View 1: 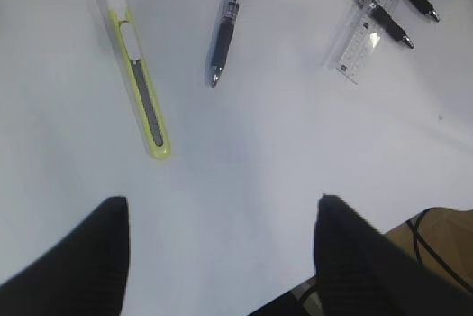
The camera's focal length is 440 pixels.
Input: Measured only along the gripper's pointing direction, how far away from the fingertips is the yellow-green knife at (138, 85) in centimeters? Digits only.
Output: 21.3
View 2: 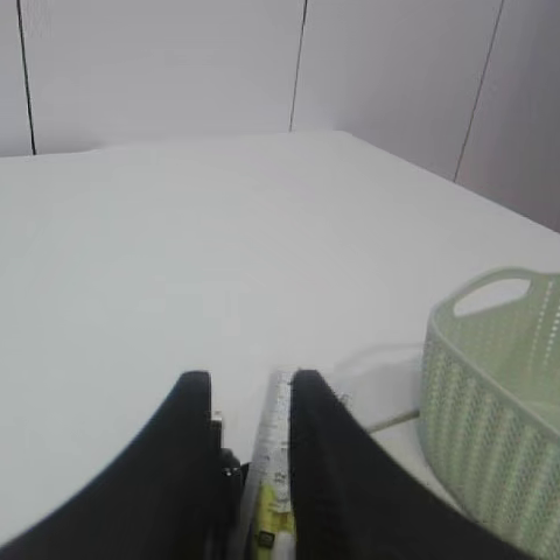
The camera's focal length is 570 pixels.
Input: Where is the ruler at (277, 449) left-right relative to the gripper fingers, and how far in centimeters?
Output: right: 0.9
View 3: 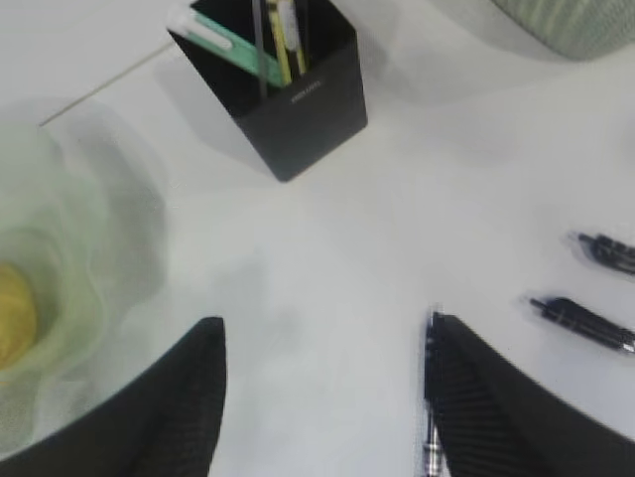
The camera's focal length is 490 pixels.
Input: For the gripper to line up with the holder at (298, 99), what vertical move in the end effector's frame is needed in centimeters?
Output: up: 4.1
